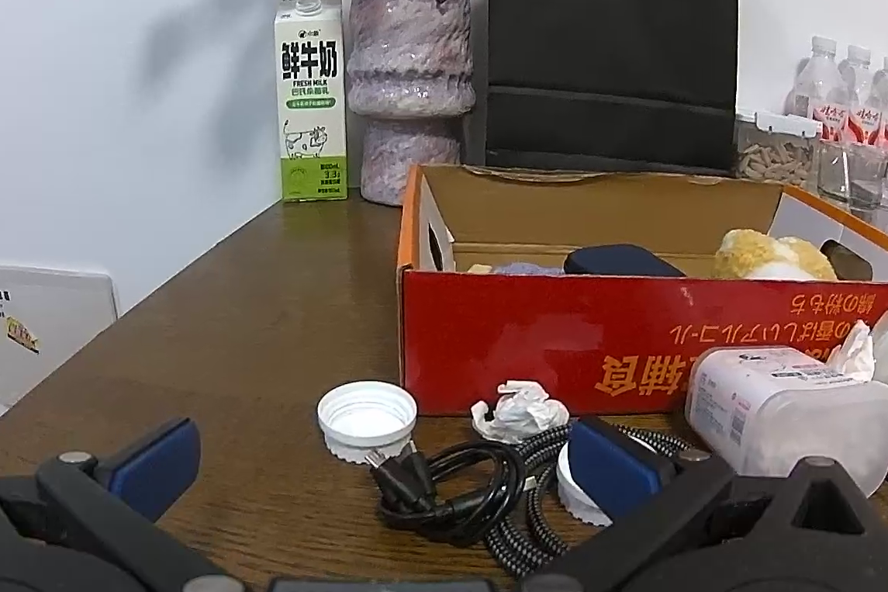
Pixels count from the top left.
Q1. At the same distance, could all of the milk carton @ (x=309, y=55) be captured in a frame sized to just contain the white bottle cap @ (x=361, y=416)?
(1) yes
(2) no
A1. 2

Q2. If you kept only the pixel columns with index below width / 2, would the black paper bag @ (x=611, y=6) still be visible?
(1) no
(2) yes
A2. 1

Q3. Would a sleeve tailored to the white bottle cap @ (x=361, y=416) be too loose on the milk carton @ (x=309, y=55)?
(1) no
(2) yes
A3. 1

